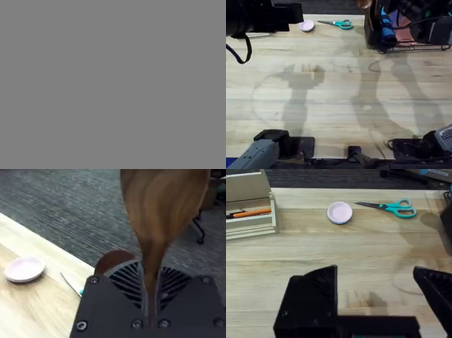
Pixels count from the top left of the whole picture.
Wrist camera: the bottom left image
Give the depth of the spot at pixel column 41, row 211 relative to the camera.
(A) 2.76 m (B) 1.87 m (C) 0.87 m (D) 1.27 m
A
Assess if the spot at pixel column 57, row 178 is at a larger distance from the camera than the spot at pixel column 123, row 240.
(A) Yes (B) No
A
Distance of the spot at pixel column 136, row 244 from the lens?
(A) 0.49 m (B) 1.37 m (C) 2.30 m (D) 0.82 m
C
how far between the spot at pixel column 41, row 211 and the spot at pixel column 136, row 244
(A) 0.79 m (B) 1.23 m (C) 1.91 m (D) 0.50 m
B
